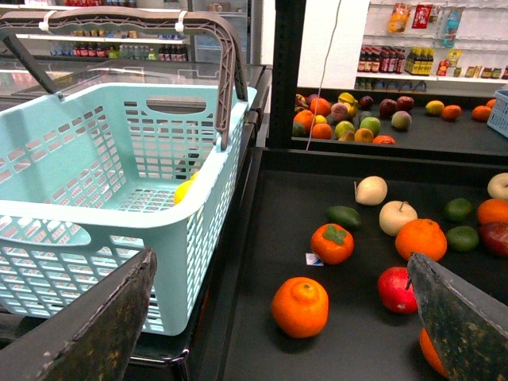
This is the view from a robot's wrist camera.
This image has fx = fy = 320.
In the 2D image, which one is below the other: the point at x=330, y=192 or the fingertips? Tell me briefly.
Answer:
The fingertips appear below the point at x=330, y=192 in the 2D image.
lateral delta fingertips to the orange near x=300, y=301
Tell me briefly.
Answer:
Probably 2.5 in to the right.
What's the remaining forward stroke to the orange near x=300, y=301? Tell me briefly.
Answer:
About 10.2 in along the axis.
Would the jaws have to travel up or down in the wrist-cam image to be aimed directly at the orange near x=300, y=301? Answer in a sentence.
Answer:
Move down in the image.
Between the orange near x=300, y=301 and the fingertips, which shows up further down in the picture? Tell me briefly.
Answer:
The orange near x=300, y=301 is further down in the picture.
